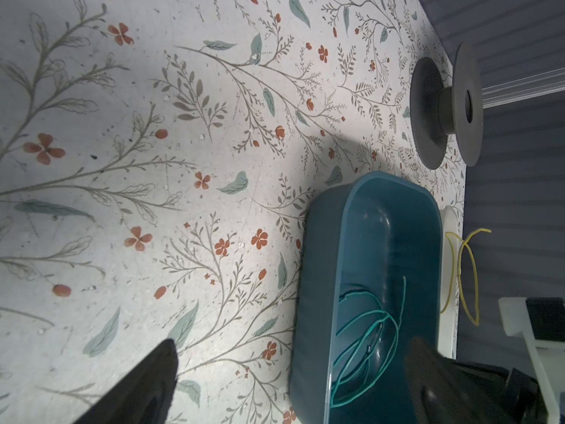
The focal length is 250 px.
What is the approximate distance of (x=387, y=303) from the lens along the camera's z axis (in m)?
0.326

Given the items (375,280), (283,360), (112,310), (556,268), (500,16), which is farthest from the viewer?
(556,268)

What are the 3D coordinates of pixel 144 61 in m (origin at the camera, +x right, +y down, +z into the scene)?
(-0.086, -0.089, 0.162)

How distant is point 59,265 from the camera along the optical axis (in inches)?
5.49

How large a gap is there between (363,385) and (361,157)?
26.0 centimetres

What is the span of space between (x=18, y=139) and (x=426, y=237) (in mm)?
348

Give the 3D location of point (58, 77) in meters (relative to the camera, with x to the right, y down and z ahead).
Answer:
(-0.117, -0.066, 0.137)

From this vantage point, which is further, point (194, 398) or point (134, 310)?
point (194, 398)

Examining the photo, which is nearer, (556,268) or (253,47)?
(253,47)

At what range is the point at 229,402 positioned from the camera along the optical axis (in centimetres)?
20.8

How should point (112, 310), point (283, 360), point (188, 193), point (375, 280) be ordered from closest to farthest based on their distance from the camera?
point (112, 310) → point (188, 193) → point (283, 360) → point (375, 280)

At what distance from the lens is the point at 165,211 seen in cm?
17.3

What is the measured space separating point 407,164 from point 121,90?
0.408 meters

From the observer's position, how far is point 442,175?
53.8cm

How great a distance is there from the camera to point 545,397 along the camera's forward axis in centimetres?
20.8

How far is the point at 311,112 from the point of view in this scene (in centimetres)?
26.3

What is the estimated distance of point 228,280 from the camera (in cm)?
20.5

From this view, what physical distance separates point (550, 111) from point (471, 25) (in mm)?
315

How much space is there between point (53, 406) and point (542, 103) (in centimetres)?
99.2

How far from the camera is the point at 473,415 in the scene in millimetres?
61

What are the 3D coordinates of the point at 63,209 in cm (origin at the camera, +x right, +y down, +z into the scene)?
(-11.6, -0.1, 13.9)

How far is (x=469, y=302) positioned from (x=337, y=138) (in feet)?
2.148

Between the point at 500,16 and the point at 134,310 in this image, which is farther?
the point at 500,16
